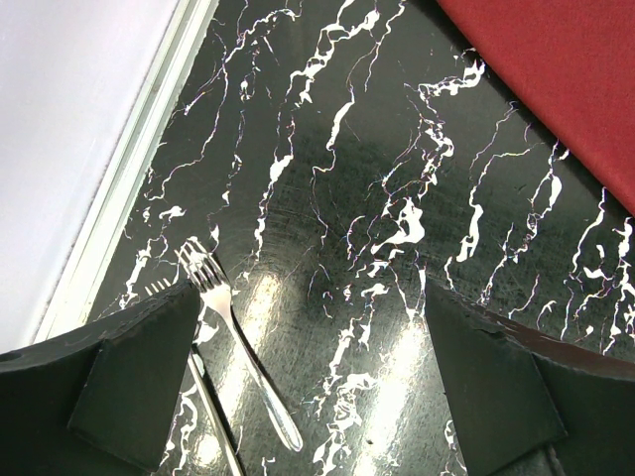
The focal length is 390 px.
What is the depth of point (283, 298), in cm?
33.1
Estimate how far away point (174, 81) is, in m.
0.354
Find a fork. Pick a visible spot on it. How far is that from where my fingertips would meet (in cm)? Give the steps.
Where the fingertips would meet: at (313, 291), depth ≈ 14.9 cm
Fork: at (203, 270), depth ≈ 33.5 cm
Ahead = object depth - fingertip depth = 33.5 - 14.9 = 18.6 cm
Right of the fingertips ≈ -9.8 cm
Down from the fingertips ≈ 0.5 cm
Straight-line distance = sqrt(ahead^2 + right^2 + down^2) = sqrt(18.6^2 + (-9.8)^2 + 0.5^2) = 21.0 cm
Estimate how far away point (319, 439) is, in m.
0.319
